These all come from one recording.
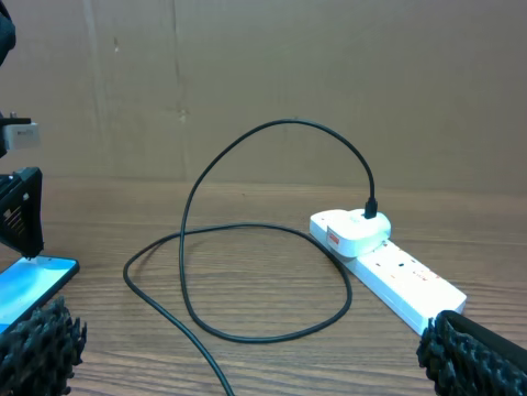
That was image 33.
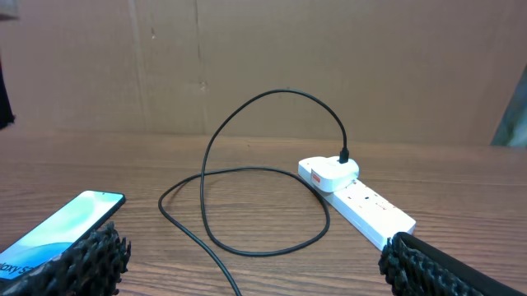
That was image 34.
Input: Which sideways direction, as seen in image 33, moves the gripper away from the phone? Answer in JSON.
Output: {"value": "right"}
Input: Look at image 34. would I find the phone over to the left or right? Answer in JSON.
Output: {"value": "left"}
